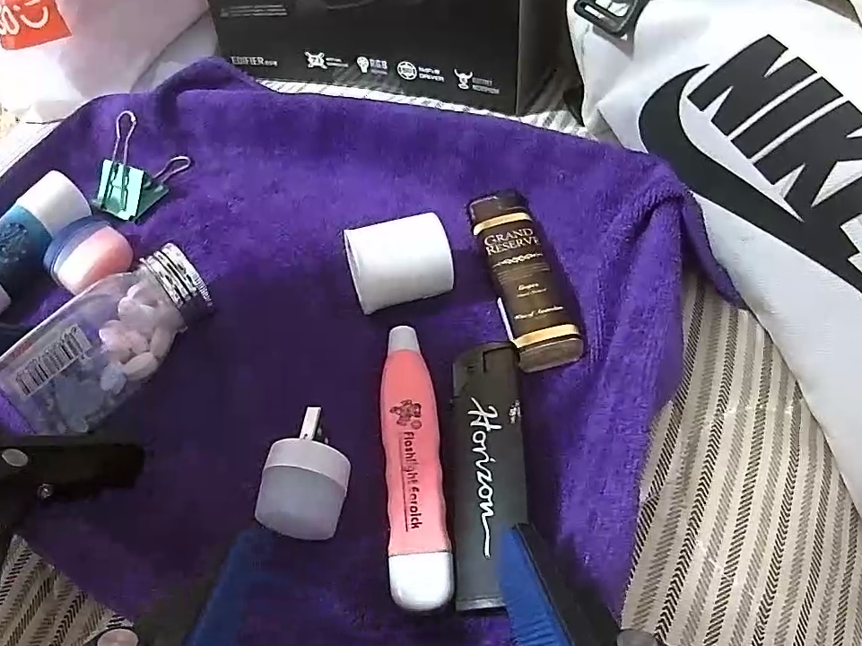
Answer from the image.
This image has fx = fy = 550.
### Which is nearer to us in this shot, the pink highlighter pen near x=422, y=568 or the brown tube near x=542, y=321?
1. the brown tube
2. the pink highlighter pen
2

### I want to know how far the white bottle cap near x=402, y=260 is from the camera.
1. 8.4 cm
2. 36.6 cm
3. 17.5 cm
3

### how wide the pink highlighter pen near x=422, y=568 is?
1.5 cm

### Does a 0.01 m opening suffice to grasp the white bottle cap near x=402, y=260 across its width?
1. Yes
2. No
2

